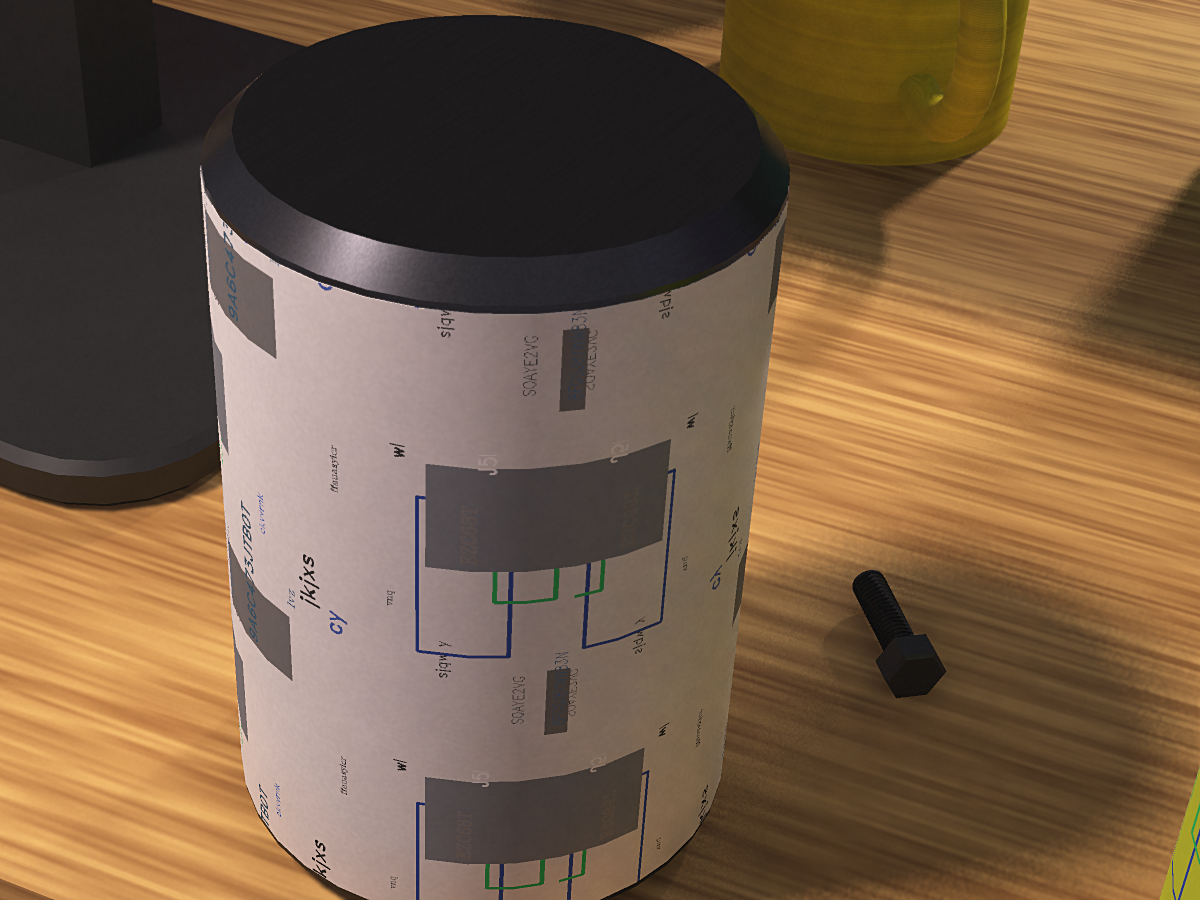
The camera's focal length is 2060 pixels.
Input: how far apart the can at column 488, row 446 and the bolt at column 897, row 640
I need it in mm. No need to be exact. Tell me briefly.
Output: Approximately 117 millimeters.
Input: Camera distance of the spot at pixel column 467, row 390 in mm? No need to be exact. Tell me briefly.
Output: 238 millimeters or so.
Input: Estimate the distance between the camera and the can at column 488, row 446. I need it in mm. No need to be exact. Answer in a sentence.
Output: The depth is 242 millimeters.
